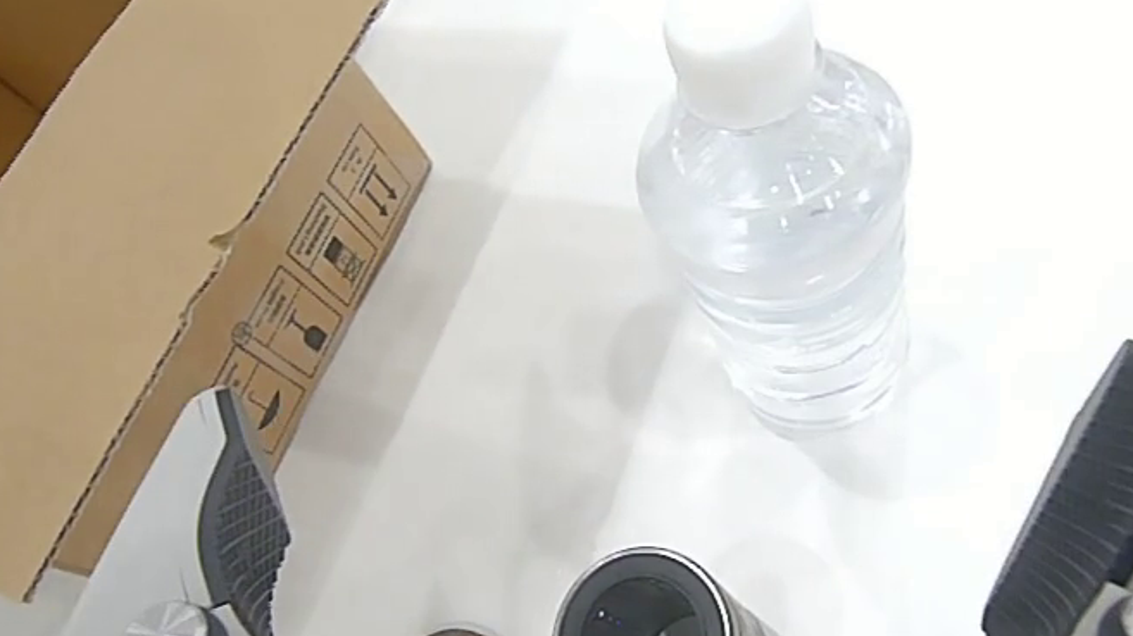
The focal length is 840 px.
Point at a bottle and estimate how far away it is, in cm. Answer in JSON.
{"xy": [776, 166], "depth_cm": 18.0}
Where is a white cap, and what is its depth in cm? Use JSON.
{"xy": [738, 40], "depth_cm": 15.6}
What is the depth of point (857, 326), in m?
0.231
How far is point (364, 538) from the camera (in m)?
0.334
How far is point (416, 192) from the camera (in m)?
0.415
